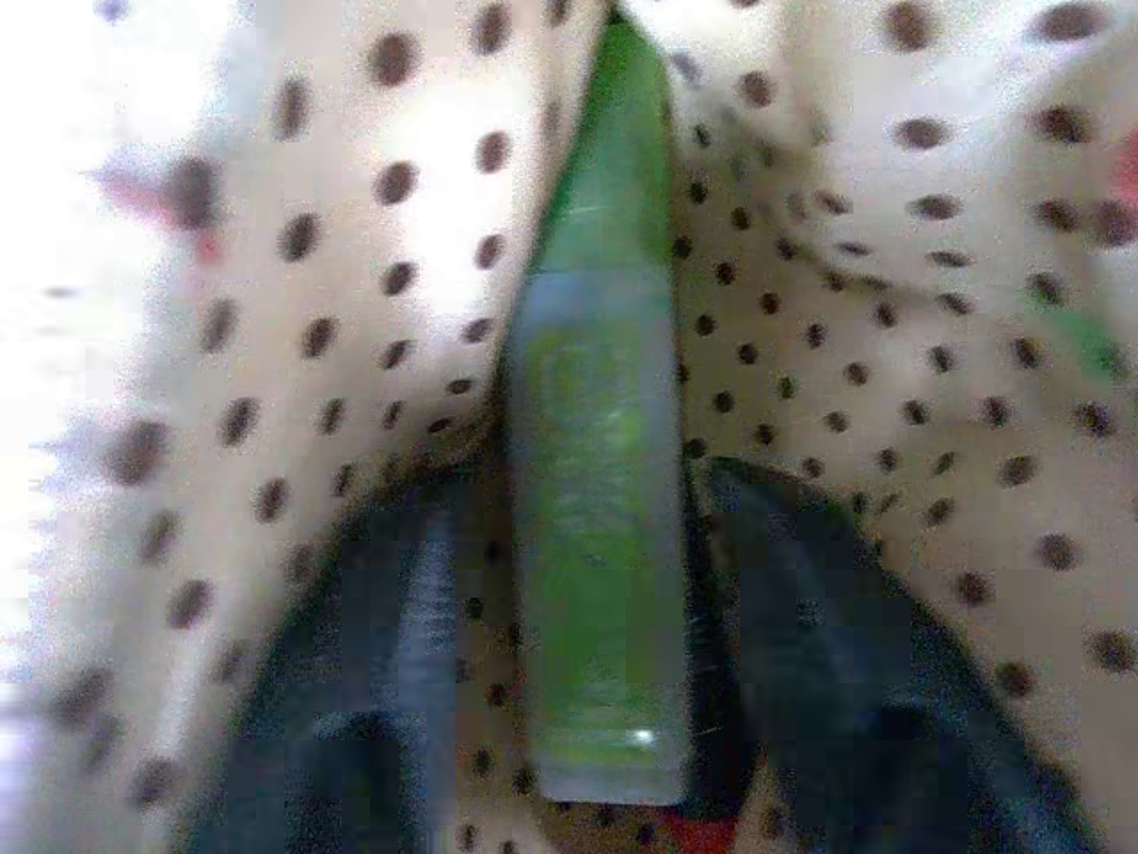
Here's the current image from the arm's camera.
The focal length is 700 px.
Q1. how long is the thing, the green marker
A1. It comes to about 0.089 meters.

Q2. With the gripper opened to 0.044 meters, will the green marker fit between the fingers?
A2. Yep.

Q3. From this vantage point, how far off is the green marker?
A3. Maybe 0.092 meters.

